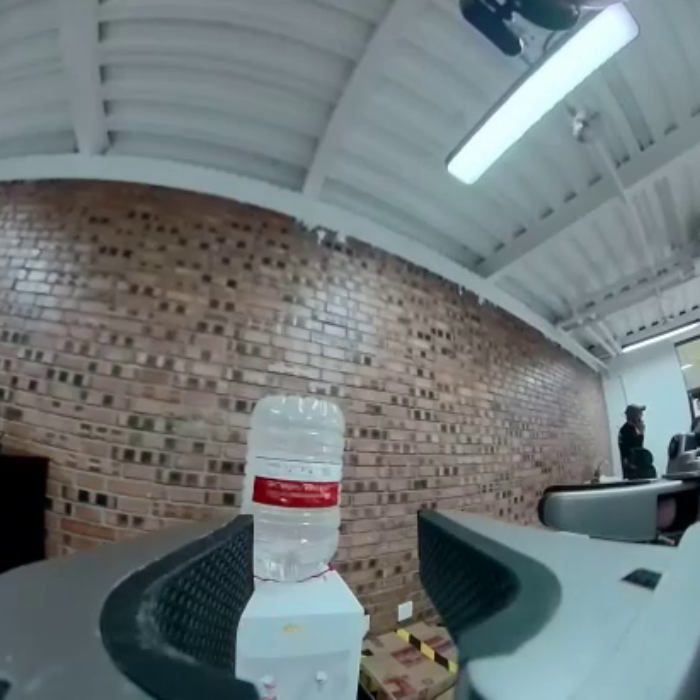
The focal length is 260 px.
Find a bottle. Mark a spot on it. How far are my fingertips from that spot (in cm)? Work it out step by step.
Where the fingertips would meet: pixel (361, 505), depth ≈ 11.0 cm
Bottle: pixel (298, 433), depth ≈ 55.0 cm
Forward = object depth - fingertip depth = 55.0 - 11.0 = 44.0 cm
Right of the fingertips ≈ -10.6 cm
Down from the fingertips ≈ 4.6 cm
Total distance = √(forward² + right² + down²) = √(44.0² + (-10.6)² + 4.6²) = 45.5 cm
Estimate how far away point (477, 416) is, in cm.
156.2
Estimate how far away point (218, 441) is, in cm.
90.9
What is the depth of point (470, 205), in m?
1.570
